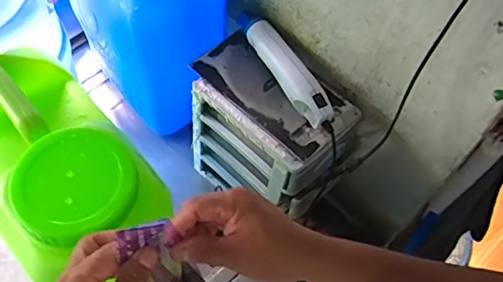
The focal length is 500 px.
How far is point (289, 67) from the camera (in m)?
0.718
